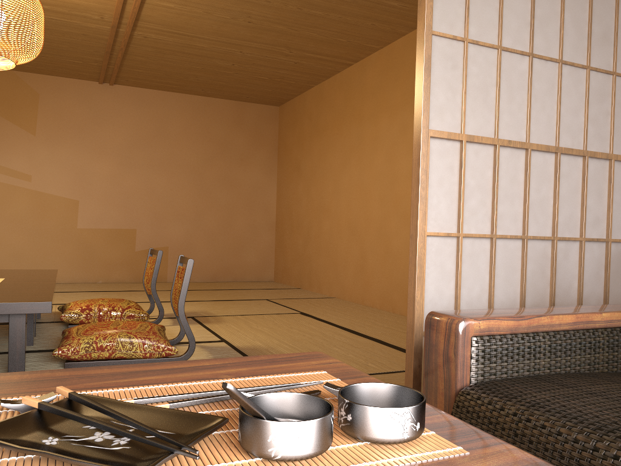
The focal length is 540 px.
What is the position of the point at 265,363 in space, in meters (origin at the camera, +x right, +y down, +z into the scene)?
(-0.07, 0.18, 0.79)

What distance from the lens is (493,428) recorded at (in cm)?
97

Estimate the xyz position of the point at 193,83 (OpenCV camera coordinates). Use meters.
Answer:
(-1.44, -1.97, 6.60)

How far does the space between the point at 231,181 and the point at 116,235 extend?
5.48 feet

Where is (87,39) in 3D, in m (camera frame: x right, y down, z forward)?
(-2.15, -1.97, 5.17)

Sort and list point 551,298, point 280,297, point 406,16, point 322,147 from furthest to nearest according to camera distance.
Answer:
point 322,147 > point 280,297 > point 406,16 > point 551,298

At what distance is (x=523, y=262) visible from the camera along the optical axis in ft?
5.72

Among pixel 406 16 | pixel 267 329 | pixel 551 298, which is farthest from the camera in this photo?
pixel 406 16

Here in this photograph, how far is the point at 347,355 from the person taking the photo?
3.11 meters

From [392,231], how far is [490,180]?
2109 millimetres

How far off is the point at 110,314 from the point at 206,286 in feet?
9.97

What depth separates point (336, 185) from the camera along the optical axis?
5.98 m

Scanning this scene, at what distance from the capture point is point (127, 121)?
683 cm

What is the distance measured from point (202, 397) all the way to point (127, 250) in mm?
6665

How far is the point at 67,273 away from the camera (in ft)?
21.6

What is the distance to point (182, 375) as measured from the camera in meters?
0.71

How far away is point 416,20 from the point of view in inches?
177

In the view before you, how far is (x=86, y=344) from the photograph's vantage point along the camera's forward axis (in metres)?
2.62

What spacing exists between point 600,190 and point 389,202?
6.07 feet

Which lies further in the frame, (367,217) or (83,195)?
(83,195)

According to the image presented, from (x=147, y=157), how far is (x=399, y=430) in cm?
694

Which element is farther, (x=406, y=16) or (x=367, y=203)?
(x=367, y=203)

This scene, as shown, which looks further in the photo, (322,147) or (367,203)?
(322,147)
